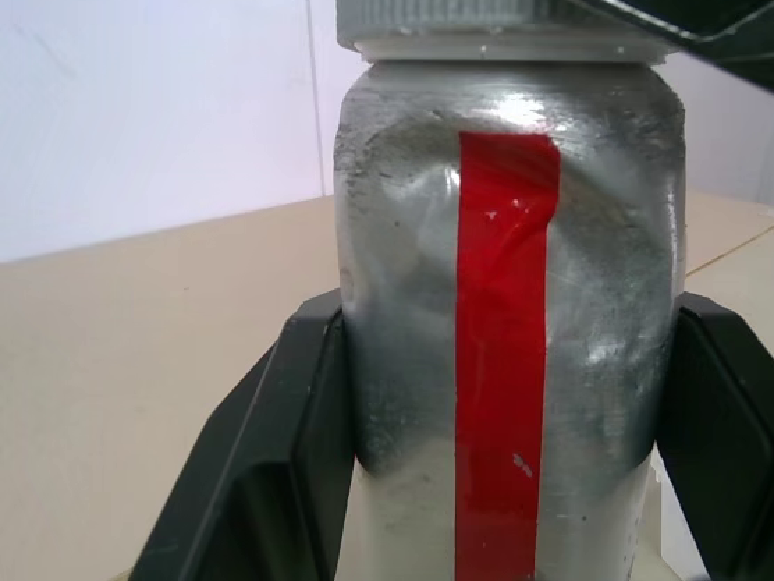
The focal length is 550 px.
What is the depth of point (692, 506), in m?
0.075
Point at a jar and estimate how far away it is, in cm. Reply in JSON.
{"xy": [507, 312], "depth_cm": 6.7}
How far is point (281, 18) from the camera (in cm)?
54.4
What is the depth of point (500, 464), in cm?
7.4
